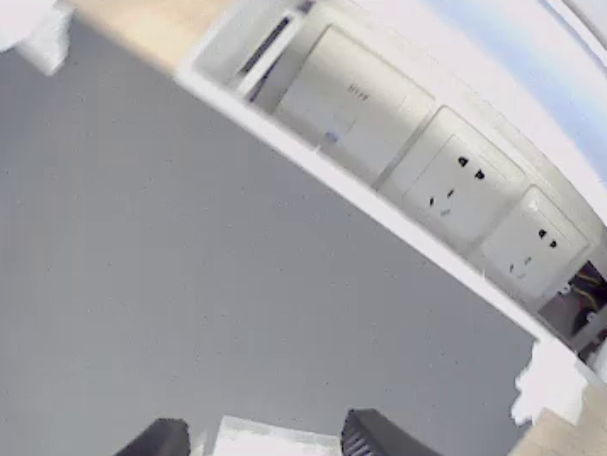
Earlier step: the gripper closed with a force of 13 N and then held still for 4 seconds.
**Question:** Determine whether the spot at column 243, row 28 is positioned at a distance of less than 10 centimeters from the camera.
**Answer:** no

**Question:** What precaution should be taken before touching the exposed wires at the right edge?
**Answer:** Switch off the power first

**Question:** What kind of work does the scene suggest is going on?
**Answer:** Installing or checking electrical fittings

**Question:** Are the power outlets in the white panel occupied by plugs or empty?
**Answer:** Empty

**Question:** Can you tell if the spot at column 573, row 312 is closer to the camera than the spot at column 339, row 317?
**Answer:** no

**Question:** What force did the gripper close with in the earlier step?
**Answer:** The gripper closed with a force of 13 N.

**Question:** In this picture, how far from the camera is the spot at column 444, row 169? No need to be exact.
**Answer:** approx. 32 centimeters

